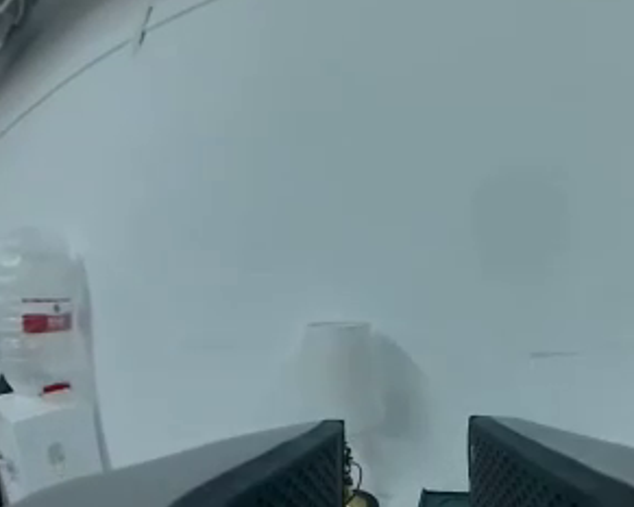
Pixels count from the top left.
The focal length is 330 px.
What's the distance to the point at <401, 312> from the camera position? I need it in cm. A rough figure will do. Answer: ~62 cm
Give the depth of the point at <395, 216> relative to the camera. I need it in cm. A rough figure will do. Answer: ~65 cm
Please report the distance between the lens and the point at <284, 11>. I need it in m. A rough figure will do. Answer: ~0.86 m
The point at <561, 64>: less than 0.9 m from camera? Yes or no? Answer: yes
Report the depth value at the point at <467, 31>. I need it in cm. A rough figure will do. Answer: ~62 cm
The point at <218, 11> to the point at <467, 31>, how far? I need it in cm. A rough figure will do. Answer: ~84 cm
